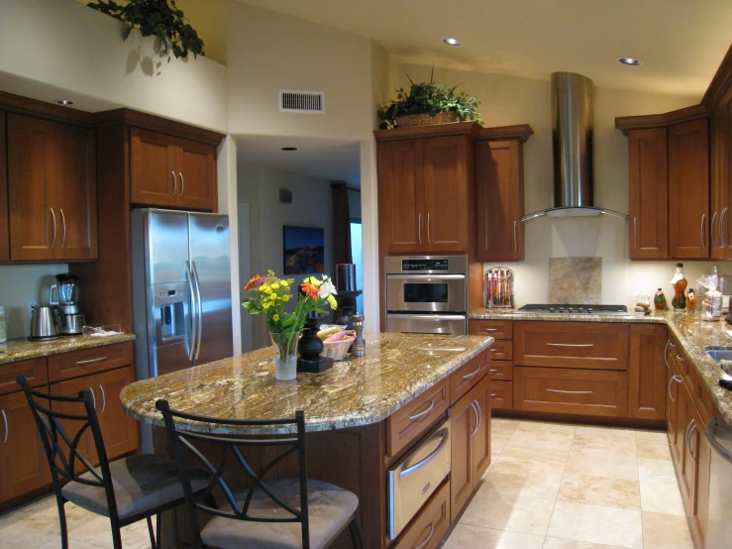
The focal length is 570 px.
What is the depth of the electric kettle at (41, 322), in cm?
361.7
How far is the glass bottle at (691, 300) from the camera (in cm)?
448.8
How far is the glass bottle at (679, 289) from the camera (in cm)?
459.4
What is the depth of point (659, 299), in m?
4.680
